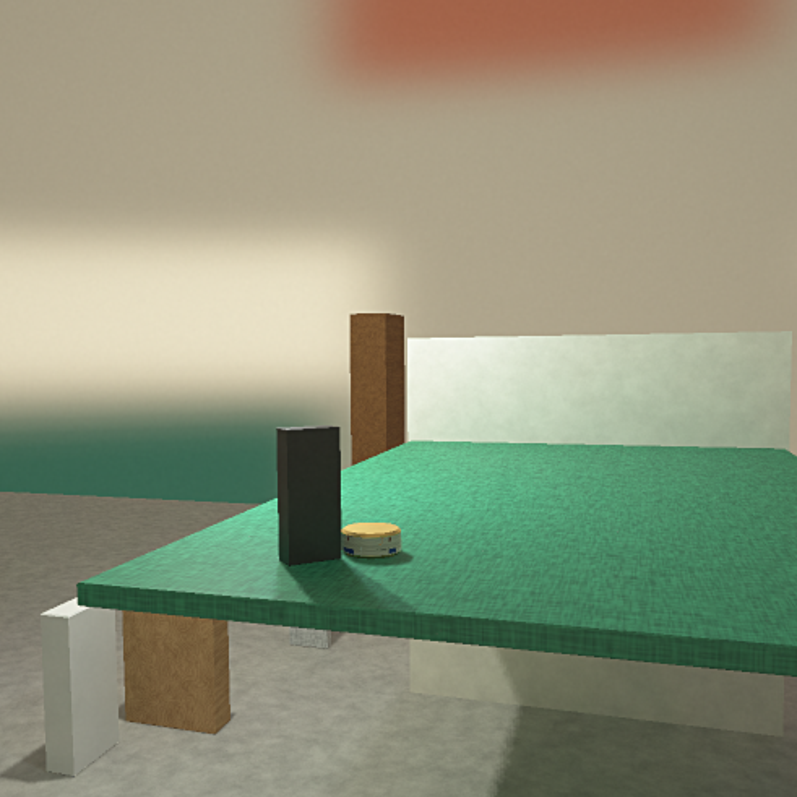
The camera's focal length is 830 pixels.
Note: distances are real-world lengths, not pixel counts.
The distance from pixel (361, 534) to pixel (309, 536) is 7.3 cm.
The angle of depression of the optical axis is 3°.
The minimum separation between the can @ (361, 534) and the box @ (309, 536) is 1.1 cm.
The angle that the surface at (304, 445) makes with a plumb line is 0°.
